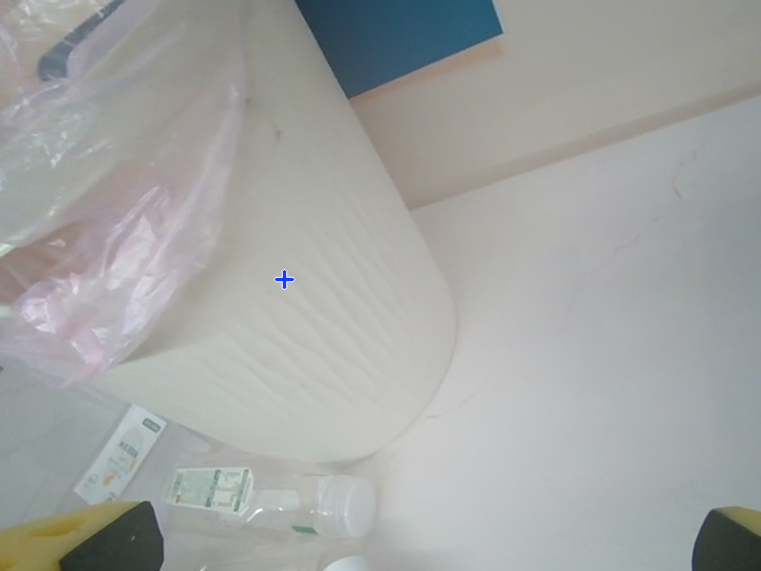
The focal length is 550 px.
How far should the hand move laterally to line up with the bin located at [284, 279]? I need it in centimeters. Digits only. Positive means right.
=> -6.9
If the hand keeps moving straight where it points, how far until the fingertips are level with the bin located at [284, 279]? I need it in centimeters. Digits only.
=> 18.1
